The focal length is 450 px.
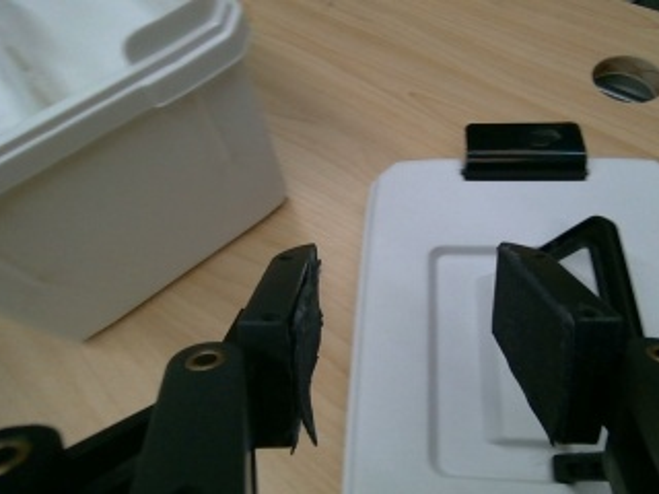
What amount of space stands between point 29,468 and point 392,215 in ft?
0.691

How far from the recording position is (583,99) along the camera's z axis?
0.981ft

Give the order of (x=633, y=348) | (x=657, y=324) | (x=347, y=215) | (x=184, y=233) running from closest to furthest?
(x=633, y=348) → (x=657, y=324) → (x=184, y=233) → (x=347, y=215)

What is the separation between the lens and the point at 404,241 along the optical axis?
0.784ft

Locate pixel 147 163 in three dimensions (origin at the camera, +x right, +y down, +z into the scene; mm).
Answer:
(-81, -37, 208)

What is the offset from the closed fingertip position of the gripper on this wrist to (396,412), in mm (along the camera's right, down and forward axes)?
(12, 69, 90)

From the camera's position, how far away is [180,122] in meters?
0.203

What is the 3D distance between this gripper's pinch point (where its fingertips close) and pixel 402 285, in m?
0.119

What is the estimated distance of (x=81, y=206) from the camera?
203 millimetres

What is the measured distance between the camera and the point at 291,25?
0.394 meters

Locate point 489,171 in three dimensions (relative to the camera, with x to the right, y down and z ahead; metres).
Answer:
(0.090, -0.042, 0.244)

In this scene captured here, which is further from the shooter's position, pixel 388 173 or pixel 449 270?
pixel 388 173

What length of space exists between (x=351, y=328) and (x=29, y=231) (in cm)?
15.4

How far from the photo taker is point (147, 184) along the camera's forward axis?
0.710 feet

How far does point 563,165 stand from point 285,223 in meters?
0.168

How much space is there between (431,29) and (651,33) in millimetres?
168

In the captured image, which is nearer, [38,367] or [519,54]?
[38,367]

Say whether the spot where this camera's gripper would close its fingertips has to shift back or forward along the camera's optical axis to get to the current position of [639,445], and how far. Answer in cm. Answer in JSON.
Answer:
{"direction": "back", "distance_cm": 5.2}

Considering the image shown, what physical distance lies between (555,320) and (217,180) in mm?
202

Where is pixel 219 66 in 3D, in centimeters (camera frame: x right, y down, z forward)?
(-4.5, -7.4, 18.7)

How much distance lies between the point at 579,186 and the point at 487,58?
0.496 feet

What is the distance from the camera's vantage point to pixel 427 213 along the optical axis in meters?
0.245

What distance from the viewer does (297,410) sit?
78 millimetres

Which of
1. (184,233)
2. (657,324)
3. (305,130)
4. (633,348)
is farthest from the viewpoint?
(305,130)

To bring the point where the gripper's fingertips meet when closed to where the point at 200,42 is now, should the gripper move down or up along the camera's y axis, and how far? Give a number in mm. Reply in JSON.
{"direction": "up", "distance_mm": 86}

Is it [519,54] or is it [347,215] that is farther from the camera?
[519,54]

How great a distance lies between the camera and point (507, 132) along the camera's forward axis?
0.244 metres
